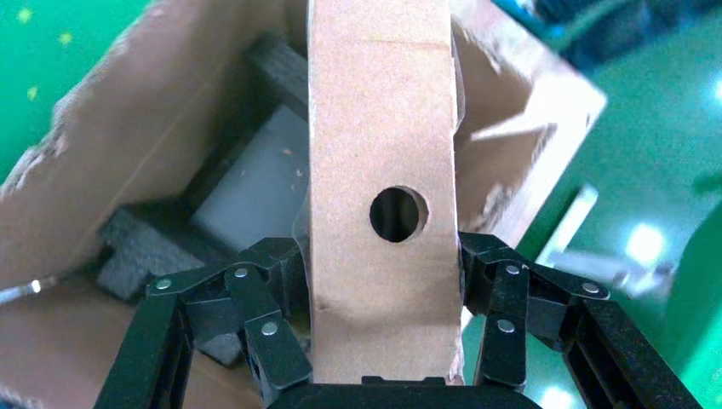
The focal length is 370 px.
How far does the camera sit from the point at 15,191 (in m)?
0.27

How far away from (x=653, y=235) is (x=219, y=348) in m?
1.42

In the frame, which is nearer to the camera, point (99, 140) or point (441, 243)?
point (441, 243)

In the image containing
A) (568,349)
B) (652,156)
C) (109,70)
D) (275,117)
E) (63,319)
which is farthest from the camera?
(652,156)

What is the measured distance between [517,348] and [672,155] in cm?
155.3

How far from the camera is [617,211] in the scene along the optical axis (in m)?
1.25

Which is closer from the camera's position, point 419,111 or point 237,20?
point 419,111

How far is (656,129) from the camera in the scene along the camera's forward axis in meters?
1.23

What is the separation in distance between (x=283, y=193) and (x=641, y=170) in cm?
127.8

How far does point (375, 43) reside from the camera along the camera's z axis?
0.13 m

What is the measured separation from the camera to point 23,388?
266 millimetres

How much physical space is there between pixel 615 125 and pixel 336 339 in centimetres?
141.5

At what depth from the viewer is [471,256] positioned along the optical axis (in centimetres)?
12.6

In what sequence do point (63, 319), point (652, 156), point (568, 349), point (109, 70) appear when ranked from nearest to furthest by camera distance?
1. point (568, 349)
2. point (109, 70)
3. point (63, 319)
4. point (652, 156)

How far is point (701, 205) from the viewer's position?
4.127ft

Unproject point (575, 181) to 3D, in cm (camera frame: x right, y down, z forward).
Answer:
(70.3, -9.1, 122.2)

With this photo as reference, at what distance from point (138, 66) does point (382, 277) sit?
294mm

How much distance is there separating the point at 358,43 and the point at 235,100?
413mm

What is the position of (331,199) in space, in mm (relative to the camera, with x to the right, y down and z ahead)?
(-10, -3, 122)

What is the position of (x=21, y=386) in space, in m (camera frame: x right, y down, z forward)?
(-0.248, 0.129, 0.268)

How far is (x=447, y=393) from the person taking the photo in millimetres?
71

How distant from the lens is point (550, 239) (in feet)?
4.04

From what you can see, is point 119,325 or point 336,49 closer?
point 336,49
